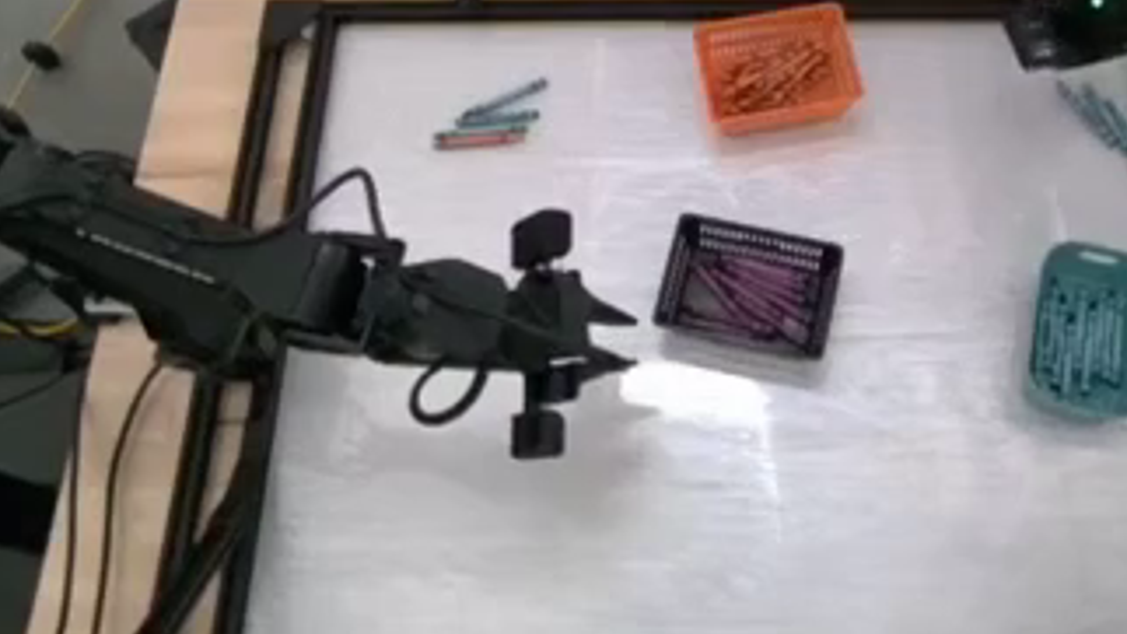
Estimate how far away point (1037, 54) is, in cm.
100.2
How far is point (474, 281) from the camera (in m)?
0.72
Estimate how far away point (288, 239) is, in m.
0.74
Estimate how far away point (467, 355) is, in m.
0.79
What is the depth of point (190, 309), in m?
0.89
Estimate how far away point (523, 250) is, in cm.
85.8
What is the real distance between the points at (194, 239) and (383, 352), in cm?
14.4
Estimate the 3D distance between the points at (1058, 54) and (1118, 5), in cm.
6.9
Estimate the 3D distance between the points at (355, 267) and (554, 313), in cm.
13.7
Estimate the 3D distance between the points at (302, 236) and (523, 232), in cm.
17.4
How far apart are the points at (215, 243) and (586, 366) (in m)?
0.28
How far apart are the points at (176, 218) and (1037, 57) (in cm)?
70.9
